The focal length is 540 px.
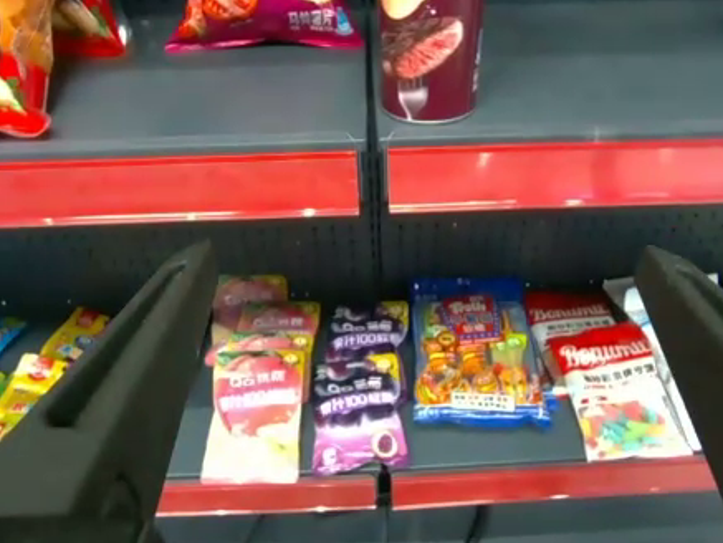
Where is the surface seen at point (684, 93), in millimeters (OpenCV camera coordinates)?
(220, -121, 354)

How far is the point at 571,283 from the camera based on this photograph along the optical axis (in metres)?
0.810

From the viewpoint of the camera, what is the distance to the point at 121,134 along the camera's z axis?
347 millimetres

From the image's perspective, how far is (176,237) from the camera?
29.14 inches

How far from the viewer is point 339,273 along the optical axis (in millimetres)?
787

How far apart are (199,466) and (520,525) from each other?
0.612 metres

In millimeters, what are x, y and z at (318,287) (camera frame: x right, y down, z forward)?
(-62, 25, 804)

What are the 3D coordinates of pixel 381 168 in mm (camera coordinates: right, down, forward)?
(13, -63, 331)

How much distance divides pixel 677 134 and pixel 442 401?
0.401m

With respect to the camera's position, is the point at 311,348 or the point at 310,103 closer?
the point at 310,103

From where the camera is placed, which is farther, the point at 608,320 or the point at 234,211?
the point at 608,320

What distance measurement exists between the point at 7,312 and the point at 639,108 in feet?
2.883

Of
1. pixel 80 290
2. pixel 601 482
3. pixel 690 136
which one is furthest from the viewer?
pixel 80 290

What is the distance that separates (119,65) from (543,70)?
13.57 inches

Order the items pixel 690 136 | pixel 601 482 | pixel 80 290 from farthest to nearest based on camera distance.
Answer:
pixel 80 290, pixel 601 482, pixel 690 136

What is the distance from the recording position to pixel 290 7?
1.459ft

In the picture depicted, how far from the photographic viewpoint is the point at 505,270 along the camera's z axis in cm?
78.6

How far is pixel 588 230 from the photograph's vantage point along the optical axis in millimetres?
741

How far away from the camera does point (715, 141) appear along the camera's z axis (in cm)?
31.5

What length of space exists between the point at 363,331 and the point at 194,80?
0.408 m

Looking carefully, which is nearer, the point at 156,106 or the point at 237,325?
the point at 156,106

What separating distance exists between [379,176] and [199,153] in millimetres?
109

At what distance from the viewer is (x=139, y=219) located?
34.5 cm
